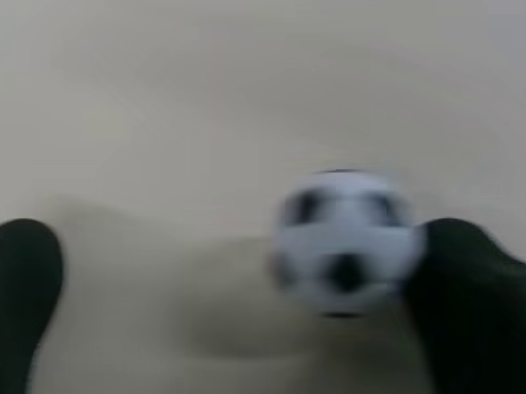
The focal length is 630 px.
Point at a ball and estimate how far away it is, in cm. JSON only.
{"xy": [344, 242], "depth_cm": 8.9}
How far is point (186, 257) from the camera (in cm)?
11.5
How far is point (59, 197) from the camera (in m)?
0.125
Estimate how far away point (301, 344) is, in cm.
10.5
